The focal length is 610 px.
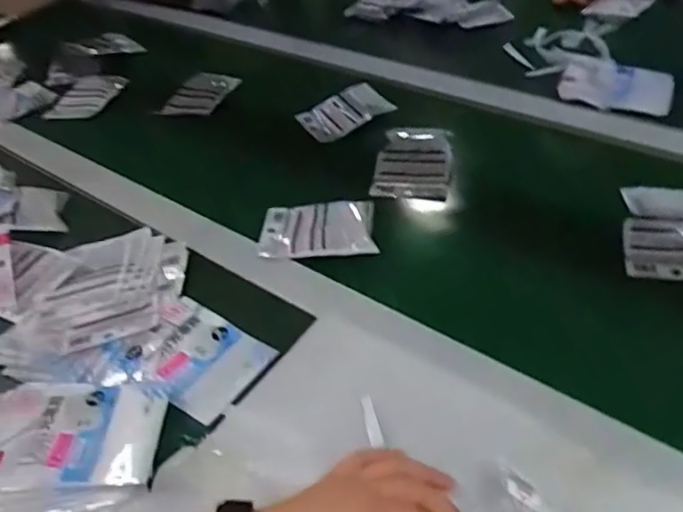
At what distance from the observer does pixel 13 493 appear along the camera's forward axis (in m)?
0.486

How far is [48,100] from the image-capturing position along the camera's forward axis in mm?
1052

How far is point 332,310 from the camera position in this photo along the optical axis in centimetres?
62.2

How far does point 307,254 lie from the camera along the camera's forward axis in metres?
0.680

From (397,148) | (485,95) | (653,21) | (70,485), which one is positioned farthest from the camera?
(653,21)

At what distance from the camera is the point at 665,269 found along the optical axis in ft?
2.080

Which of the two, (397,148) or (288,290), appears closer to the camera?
(288,290)

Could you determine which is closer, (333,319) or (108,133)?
(333,319)

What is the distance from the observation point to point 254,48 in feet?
3.621

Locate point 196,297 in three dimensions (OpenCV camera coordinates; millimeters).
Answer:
(-153, 44, 646)

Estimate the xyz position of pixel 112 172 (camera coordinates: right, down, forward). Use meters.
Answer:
(-0.322, -0.117, 0.860)

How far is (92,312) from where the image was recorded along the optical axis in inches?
24.82

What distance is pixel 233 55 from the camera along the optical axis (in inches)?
44.88

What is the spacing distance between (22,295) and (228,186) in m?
0.430

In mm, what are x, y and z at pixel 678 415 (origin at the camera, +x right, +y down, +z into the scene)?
(356, 168, 645)

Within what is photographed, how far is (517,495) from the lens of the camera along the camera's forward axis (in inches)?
16.67

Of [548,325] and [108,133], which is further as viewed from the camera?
[108,133]

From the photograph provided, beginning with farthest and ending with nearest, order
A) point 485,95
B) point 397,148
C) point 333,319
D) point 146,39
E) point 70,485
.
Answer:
1. point 146,39
2. point 485,95
3. point 397,148
4. point 333,319
5. point 70,485

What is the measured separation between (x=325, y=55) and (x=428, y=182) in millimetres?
409

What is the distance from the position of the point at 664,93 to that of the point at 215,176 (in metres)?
0.685

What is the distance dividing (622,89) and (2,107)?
3.094ft

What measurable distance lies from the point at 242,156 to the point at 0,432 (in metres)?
0.588

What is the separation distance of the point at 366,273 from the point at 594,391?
10.81 inches
